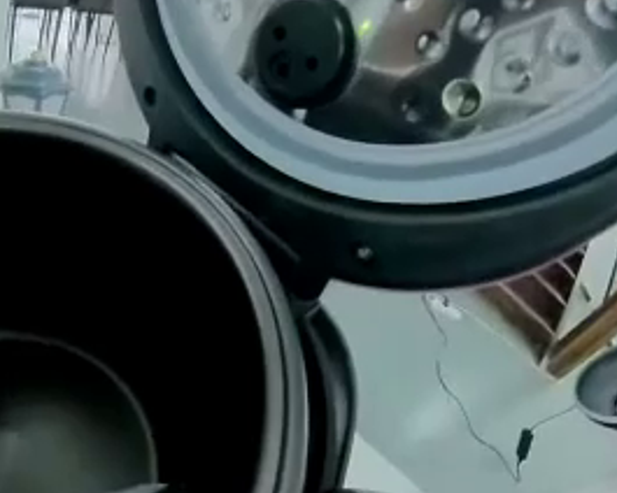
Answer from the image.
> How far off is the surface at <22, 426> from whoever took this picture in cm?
13.8
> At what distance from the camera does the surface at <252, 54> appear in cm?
14.8
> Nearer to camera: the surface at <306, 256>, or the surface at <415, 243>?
surface at <415, 243>
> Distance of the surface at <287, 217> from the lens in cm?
15.2
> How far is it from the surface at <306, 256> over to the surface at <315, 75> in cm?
7.4
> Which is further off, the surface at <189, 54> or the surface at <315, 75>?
surface at <189, 54>
